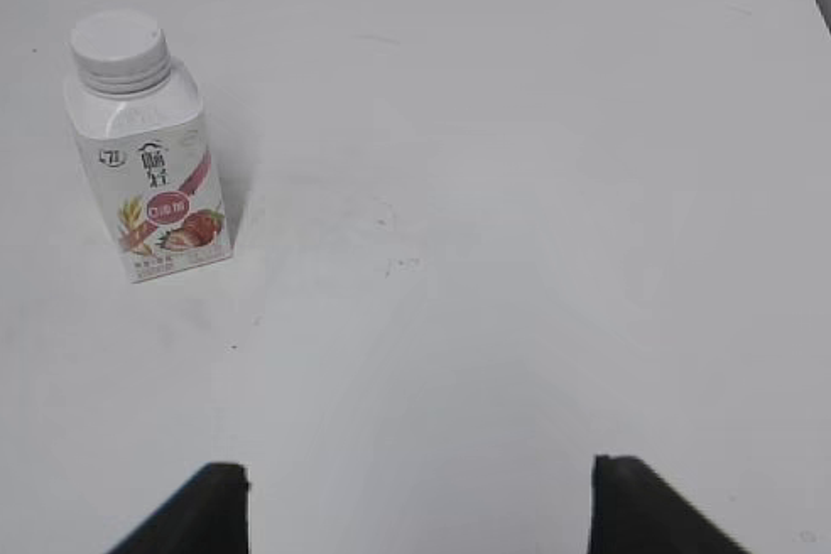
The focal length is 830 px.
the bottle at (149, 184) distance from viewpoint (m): 0.378
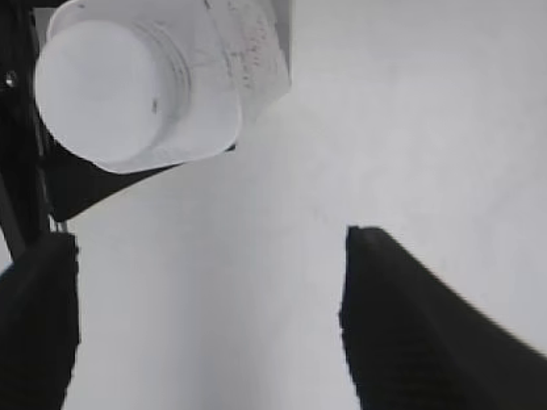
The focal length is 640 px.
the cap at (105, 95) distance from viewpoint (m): 0.168
